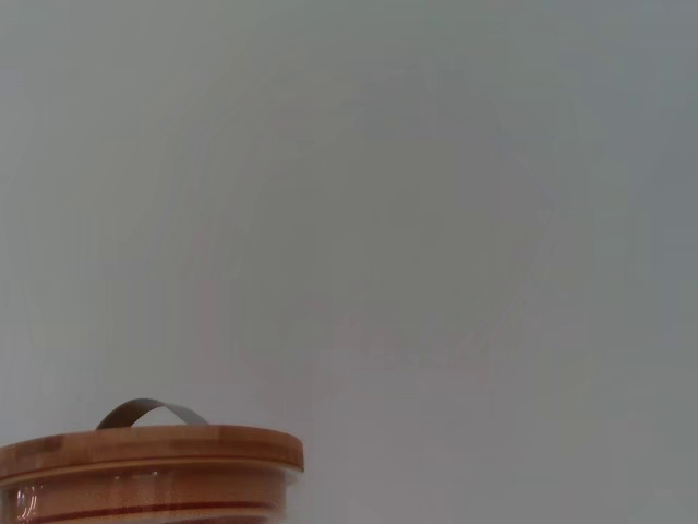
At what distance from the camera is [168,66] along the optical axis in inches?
18.31

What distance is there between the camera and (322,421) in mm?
416

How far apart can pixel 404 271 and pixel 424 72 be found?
137 mm

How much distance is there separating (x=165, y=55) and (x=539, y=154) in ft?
0.87

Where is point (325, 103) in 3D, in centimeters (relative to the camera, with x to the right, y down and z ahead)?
(-2.1, -11.0, 45.2)

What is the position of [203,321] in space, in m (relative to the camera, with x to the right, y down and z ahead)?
(-0.100, 0.038, 0.433)

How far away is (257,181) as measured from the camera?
1.465 feet

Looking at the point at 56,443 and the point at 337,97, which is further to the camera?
the point at 337,97

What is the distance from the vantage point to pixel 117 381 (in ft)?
1.42

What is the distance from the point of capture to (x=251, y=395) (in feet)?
1.39

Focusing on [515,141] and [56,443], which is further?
[515,141]

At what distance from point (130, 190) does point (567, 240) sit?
11.46 inches

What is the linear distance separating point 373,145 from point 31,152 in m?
0.24

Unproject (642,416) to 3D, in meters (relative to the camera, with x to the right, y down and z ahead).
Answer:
(0.170, 0.091, 0.396)

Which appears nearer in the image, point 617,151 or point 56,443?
point 56,443

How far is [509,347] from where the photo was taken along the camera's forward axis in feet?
1.35

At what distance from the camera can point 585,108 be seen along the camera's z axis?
43.3 cm

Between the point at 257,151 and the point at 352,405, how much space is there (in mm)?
181

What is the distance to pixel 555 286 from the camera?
0.42 metres

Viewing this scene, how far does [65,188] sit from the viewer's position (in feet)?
1.49

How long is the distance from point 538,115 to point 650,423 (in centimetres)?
20.4
